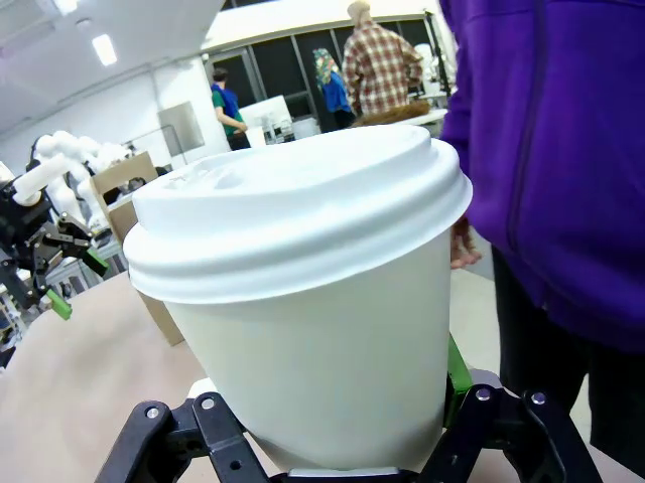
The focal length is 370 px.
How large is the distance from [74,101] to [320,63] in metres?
4.14

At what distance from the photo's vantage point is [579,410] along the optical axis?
37.00 inches

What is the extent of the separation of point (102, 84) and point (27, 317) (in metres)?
4.76

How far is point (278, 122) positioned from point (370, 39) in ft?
9.42

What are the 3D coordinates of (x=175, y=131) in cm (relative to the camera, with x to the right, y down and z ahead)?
(-244.2, -199.2, 559.5)

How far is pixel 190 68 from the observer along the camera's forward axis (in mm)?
5452

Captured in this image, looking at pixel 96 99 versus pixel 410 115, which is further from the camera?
pixel 96 99

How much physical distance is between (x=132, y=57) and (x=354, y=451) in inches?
227.15

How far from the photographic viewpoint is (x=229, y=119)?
153.65 inches

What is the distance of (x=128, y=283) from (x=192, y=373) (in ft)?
1.39

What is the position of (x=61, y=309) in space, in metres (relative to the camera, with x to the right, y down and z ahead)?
(-0.299, 0.067, 0.345)

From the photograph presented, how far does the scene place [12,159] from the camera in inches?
176.89

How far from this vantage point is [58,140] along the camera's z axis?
1.65 m

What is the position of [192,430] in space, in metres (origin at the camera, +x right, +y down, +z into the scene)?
(-0.036, 0.050, 0.091)

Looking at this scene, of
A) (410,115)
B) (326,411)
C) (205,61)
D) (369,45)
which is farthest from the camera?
(205,61)

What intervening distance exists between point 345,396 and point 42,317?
0.87 metres

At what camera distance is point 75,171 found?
2.25 m

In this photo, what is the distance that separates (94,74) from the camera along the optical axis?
4210mm

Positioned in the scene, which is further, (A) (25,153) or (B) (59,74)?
(A) (25,153)

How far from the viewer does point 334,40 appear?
19.877 feet

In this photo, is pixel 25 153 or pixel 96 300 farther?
pixel 25 153

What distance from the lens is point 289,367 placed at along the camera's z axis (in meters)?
0.07

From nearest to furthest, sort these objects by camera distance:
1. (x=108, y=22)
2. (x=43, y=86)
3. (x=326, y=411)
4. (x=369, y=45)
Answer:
(x=326, y=411)
(x=369, y=45)
(x=108, y=22)
(x=43, y=86)
